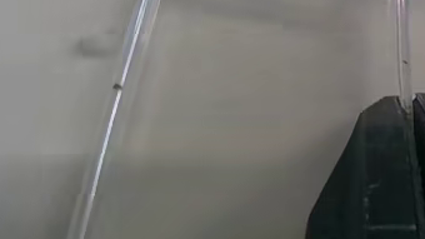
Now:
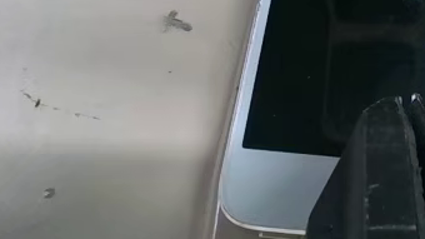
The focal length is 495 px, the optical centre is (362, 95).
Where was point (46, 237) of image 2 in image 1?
out of view
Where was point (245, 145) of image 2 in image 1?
moved
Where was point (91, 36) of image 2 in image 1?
out of view
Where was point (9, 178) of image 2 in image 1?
out of view
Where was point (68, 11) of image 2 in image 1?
out of view
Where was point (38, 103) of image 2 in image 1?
out of view
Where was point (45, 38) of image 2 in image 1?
out of view
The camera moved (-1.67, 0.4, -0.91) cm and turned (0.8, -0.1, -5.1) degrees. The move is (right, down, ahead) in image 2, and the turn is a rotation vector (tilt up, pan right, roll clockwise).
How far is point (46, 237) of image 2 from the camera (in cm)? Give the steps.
In image 1: out of view, so can't triangulate
Depth ~ 9.9 cm
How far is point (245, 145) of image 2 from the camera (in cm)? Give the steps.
In image 1: it moved, so can't triangulate
Depth ~ 10.2 cm
